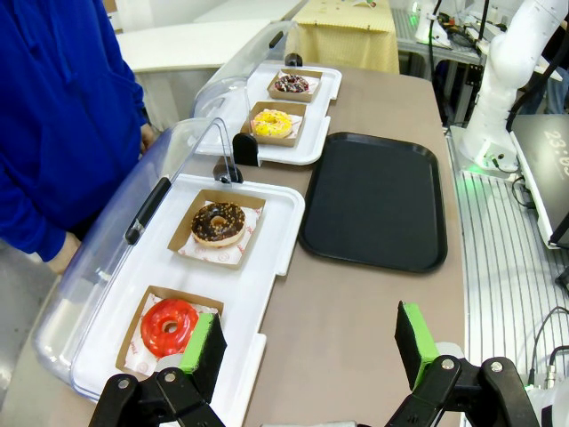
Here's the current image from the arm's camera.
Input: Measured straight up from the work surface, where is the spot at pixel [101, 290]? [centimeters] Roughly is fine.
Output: 18
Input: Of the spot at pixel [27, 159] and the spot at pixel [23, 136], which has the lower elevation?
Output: spot at pixel [27, 159]
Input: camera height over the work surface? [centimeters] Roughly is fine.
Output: 45
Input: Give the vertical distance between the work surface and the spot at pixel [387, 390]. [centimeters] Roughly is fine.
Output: 0
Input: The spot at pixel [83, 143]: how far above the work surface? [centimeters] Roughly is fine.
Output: 15
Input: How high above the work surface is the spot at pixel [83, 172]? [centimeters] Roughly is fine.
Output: 10
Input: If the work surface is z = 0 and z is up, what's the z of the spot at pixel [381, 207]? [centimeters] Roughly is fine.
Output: 0
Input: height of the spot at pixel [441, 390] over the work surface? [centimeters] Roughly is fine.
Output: 36
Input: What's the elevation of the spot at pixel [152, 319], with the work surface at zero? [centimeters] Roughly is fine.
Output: 4
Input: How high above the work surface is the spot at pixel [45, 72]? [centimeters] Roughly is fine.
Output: 32
